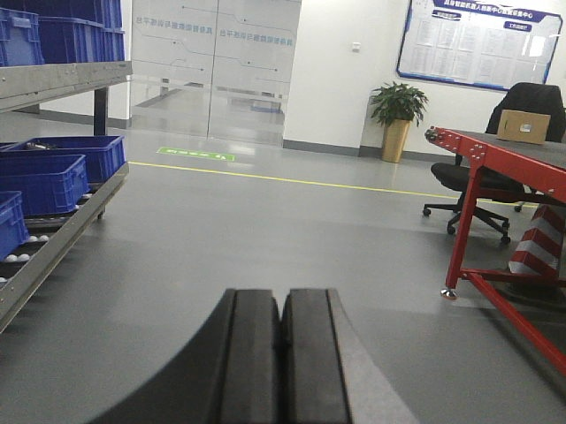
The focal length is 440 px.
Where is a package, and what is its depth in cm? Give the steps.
Location: (525, 127)
Opposite edges: (499, 123), (546, 130)
Span in the image = √((546 - 499)² + (130 - 123)²) = 48 px
Physical span ≈ 23.0 cm
Distance = focal length × physical span / span in the image = 440 × 23.0 / 48 = 210.8 cm
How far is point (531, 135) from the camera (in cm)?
221.4
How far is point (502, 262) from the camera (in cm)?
268.9
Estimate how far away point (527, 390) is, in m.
1.568
